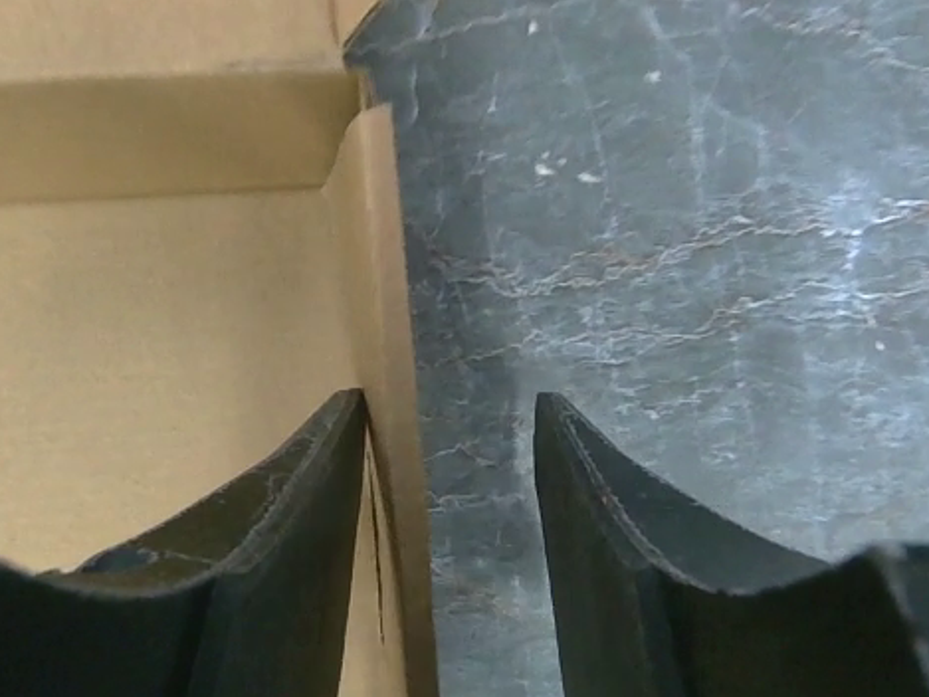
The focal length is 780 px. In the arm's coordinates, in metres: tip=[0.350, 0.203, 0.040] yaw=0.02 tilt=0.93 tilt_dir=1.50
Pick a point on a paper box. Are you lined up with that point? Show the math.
Paper box: pixel (117, 222)
Where the gripper would land if it went straight down: (438, 403)
Error right in the image: about -0.069 m
Error up in the image: about 0.039 m
Image right, in the arm's axes = (cos(yaw), sin(yaw)) = (cos(0.02), sin(0.02)) = (1.000, 0.020)
Image up, in the arm's axes = (-sin(yaw), cos(yaw)) = (-0.020, 1.000)
Move = error right * image right + error up * image up = -0.069 * (1.000, 0.020) + 0.039 * (-0.020, 1.000) = (-0.070, 0.038) m
New position = tip + move = (0.350, 0.203) + (-0.070, 0.038) = (0.280, 0.241) m
Length of the move = sqrt((-0.070)^2 + 0.038^2) = 0.080 m
Lined up (within 0.02 m)? 0.080 >= 0.02, so no
